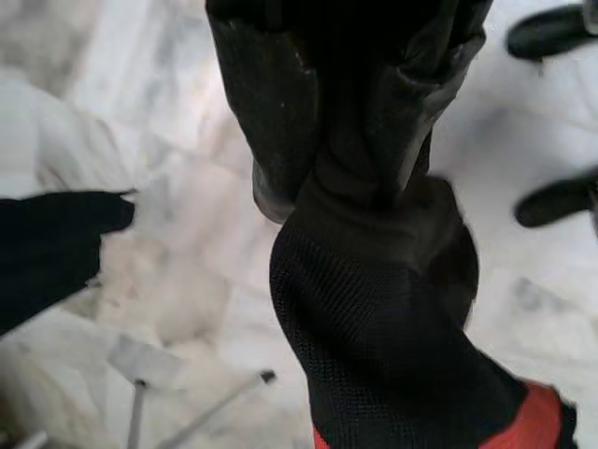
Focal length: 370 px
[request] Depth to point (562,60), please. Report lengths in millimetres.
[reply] 592 millimetres.
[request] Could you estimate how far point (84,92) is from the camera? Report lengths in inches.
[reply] 34.6 inches.
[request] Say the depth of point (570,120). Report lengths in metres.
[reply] 0.611 metres.
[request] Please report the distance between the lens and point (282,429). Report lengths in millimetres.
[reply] 1008 millimetres.
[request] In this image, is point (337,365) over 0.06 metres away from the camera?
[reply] Yes.
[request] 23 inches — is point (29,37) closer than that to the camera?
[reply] No.
